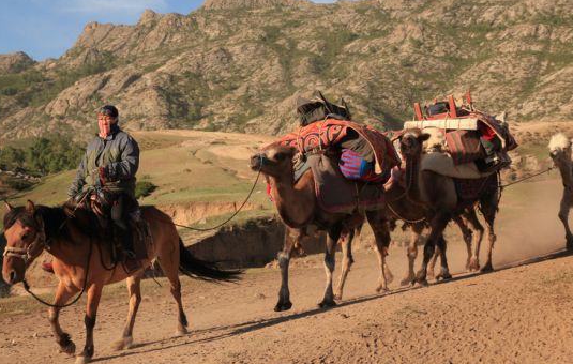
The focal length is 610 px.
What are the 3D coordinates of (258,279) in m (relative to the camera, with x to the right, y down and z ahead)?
(-0.83, 2.93, 18.49)

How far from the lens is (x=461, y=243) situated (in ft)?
73.1

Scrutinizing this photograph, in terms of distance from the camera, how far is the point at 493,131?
15.1 metres

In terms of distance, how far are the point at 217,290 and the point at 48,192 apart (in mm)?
37390

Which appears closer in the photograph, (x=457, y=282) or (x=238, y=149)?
(x=457, y=282)

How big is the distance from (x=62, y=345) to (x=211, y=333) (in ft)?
8.41

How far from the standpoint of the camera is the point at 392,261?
19792 mm

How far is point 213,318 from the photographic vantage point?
13096 mm

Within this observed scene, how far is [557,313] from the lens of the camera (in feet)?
29.1

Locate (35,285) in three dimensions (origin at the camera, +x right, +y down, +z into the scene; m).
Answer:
(-7.76, 3.20, 19.39)

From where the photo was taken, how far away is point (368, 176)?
12360mm

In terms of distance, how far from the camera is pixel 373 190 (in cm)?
1276

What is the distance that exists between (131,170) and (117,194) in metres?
0.43

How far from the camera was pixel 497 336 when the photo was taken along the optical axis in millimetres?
8239

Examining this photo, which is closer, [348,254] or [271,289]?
[348,254]

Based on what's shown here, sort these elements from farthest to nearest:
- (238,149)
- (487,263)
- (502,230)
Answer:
(238,149)
(502,230)
(487,263)

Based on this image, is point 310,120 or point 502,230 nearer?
point 310,120

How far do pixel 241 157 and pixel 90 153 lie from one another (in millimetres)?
47908

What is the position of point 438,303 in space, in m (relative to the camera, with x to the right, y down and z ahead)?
(2.44, 1.95, 9.82)

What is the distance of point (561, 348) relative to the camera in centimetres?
774

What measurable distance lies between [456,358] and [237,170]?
41175 mm

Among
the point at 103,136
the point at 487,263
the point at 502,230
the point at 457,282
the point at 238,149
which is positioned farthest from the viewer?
the point at 238,149

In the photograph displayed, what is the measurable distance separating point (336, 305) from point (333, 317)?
6.22 feet
